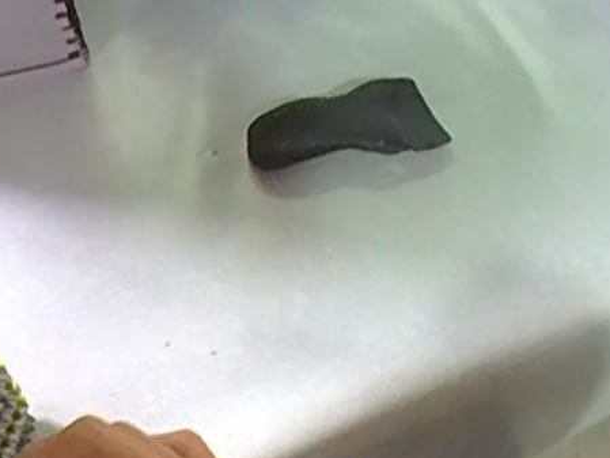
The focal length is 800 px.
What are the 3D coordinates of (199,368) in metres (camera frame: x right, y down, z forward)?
(-0.052, 0.069, 0.393)

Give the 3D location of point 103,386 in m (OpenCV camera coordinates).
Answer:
(-0.097, 0.076, 0.384)

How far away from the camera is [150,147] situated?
0.488 meters

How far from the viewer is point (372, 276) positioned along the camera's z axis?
0.436 meters

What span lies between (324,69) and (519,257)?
0.639 feet

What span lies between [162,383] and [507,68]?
32.2cm

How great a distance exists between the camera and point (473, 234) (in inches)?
17.84

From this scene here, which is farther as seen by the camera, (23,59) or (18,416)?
(23,59)

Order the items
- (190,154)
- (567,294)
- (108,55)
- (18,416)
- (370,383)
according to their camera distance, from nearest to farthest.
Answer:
(18,416) < (370,383) < (567,294) < (190,154) < (108,55)

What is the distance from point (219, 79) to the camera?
0.535 meters

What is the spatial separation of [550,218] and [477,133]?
7.1 centimetres

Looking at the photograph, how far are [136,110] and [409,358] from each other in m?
0.241

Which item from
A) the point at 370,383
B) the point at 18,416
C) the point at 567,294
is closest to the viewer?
the point at 18,416

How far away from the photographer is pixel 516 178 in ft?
1.559

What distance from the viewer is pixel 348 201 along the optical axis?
462 mm

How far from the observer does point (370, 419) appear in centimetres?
38.2

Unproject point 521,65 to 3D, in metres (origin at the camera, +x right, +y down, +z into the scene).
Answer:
(0.148, -0.112, 0.551)

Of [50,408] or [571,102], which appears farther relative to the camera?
[571,102]

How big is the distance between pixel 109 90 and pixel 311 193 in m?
0.161

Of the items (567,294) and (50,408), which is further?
(567,294)

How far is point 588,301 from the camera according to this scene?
0.429 meters

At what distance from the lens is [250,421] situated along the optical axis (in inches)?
14.74

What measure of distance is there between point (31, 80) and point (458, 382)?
32.9cm
